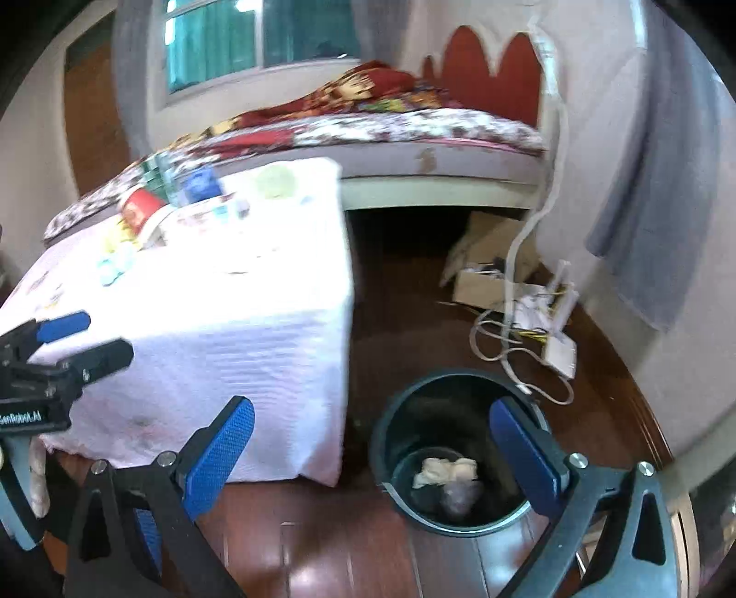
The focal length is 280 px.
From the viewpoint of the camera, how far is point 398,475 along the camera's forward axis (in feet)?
1.600

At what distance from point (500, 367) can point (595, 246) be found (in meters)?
0.404

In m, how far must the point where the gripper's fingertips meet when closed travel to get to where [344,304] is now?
0.114

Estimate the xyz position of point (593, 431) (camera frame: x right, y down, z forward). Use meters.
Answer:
(0.576, 0.298, 0.519)

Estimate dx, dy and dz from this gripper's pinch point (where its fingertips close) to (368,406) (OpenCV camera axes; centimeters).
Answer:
(-0.8, 16.8, 49.6)

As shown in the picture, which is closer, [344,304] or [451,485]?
[344,304]

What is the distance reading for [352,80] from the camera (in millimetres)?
1185

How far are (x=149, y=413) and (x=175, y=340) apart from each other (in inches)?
7.02

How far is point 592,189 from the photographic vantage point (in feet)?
1.953

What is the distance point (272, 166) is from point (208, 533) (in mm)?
679

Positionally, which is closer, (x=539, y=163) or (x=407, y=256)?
(x=539, y=163)

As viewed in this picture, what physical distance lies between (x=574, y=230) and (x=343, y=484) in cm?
97.8

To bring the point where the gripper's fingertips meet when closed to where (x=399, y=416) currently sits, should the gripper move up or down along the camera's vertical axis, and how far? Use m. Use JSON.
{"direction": "down", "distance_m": 0.104}

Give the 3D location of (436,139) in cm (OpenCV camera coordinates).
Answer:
(18.4, -50.1, 67.1)

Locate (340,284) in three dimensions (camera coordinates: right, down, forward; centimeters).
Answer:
(-2.5, -2.6, 22.7)

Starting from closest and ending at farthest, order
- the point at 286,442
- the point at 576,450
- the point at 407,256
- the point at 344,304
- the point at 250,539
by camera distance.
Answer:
the point at 344,304 → the point at 286,442 → the point at 250,539 → the point at 576,450 → the point at 407,256

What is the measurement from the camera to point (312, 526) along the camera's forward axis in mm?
424

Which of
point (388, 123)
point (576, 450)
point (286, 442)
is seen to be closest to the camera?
point (286, 442)

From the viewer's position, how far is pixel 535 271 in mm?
939

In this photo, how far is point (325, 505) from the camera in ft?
1.499

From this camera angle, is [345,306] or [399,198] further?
[399,198]

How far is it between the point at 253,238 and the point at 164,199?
21.7 centimetres

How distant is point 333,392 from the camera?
0.990 feet

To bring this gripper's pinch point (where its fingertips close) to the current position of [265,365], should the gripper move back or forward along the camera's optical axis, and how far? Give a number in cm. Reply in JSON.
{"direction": "forward", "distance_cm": 12.5}

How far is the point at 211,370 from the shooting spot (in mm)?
248

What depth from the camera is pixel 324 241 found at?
27.1 centimetres

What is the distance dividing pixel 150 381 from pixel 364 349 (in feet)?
1.818
